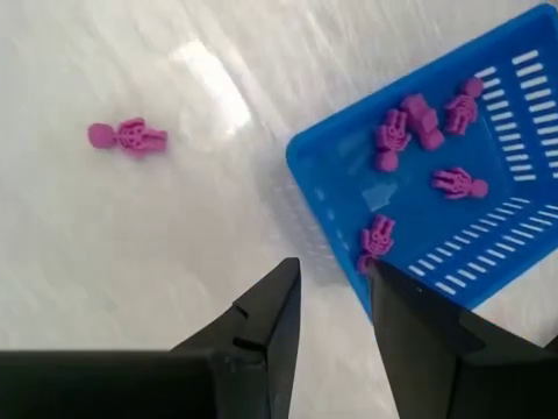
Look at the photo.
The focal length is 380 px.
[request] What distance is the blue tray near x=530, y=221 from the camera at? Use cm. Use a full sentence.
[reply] The z-distance from the camera to the blue tray near x=530, y=221 is 20.3 centimeters.
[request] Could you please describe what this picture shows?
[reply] A gripper's two black fingers are above a pale, shiny surface, with one small toy figure lying on the left and several more in a plastic basket on the right.
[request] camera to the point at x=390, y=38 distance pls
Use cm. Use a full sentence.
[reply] The camera sees the point at x=390, y=38 at a depth of 22.6 centimeters.
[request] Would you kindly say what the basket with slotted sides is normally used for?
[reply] Holding and storing small items
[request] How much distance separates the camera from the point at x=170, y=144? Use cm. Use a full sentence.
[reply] From the viewpoint of this photo, the point at x=170, y=144 is 20.3 centimeters away.
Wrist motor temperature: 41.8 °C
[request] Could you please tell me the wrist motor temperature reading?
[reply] 41.8 °C
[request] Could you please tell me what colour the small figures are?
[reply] The small figures are pinkish-purple.
